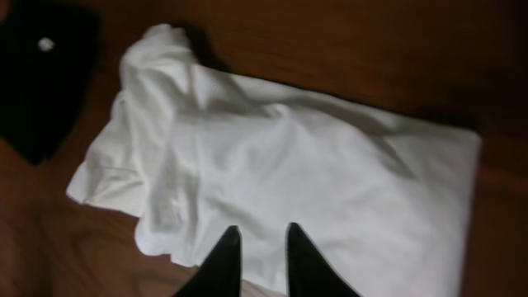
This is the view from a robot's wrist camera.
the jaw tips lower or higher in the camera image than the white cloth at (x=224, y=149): lower
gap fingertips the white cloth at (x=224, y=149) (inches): 6.8
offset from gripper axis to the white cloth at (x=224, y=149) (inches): left 1.5; down 1.6
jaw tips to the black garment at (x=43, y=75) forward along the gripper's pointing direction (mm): 279
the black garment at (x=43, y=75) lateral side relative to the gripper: left
